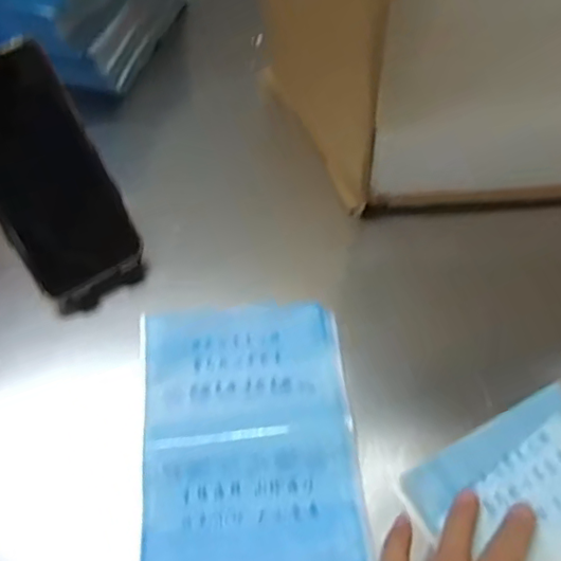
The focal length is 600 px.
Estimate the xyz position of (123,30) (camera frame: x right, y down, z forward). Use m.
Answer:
(-0.139, -0.222, 0.509)

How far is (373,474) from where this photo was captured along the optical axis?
2.388 feet

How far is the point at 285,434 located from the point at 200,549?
3.02 inches

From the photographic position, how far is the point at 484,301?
670 millimetres

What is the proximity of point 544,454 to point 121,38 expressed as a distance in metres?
0.451

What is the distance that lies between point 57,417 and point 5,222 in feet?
1.579

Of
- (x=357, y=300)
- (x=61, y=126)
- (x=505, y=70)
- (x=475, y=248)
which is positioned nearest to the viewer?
(x=61, y=126)

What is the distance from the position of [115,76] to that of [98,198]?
0.167m

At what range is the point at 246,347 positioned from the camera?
395mm

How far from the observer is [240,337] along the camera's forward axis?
0.396 meters

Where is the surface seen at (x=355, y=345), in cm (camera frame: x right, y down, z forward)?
(8.8, 7.7, 73.7)

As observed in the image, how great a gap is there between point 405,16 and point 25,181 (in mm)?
326

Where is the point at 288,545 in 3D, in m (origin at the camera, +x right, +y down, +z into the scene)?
(0.004, 0.142, 0.337)

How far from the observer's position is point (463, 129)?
1.709ft

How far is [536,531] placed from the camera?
0.336 m

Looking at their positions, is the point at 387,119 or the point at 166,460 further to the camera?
the point at 387,119

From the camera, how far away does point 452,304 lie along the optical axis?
687 millimetres

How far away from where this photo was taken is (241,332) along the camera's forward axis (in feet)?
1.302

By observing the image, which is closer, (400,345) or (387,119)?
(387,119)

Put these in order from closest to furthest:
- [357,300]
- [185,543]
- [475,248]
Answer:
[185,543] → [475,248] → [357,300]

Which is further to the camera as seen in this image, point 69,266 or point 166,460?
point 69,266

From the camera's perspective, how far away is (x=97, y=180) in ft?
1.324

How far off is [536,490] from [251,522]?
15.8cm
